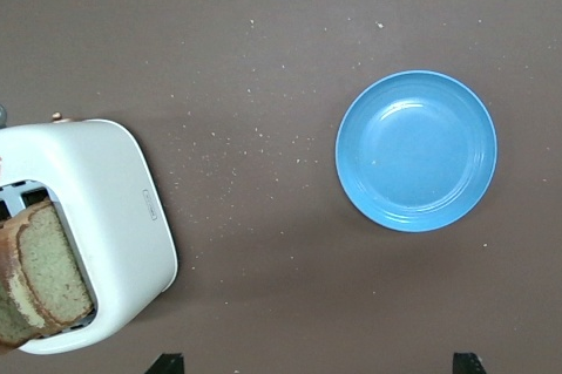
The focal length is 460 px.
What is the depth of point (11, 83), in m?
0.552
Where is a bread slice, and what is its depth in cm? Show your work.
Location: (35, 263)
Endpoints: (16, 216), (61, 328)
Span in pixels = sqrt((61 - 16)^2 + (328 - 216)^2) = 121 px
Actual span: about 10.3 cm
Depth = focal length * actual span / span in pixels = 460 * 10.3 / 121 = 39.2 cm
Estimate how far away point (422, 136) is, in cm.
56.6
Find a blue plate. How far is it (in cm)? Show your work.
Location: (417, 136)
Endpoints: (359, 208), (473, 94)
Span in pixels = sqrt((473 - 359)^2 + (208 - 94)^2) = 161 px
Actual span: about 19.6 cm
Depth = focal length * actual span / span in pixels = 460 * 19.6 / 161 = 56.0 cm
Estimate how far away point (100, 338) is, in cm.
44.4
